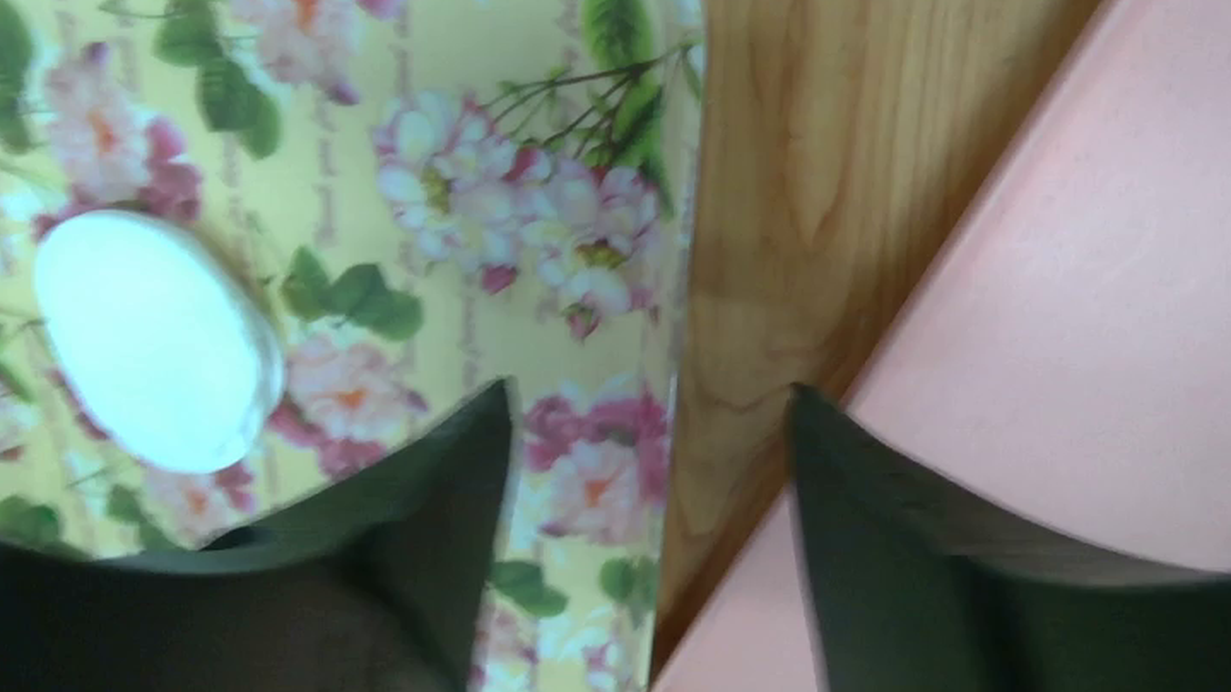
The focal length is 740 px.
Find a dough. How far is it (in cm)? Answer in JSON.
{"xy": [164, 344], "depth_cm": 18.5}
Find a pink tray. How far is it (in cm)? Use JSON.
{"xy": [1122, 371], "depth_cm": 14.6}
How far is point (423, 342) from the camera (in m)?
0.18
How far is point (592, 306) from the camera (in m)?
0.17
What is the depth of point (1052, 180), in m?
0.14
